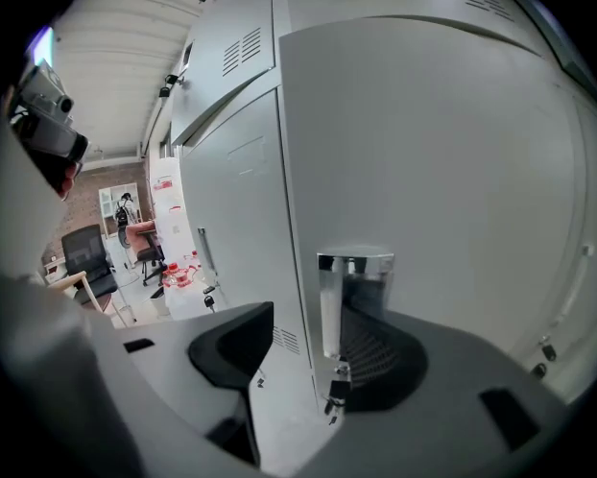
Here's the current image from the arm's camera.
From the viewpoint of this photo, point (284,147) is 124 mm away.
Subtracting the depth of point (316,106) from that of point (286,344) gives 145 mm.
From the lens, point (383,138) is about 83 mm away.
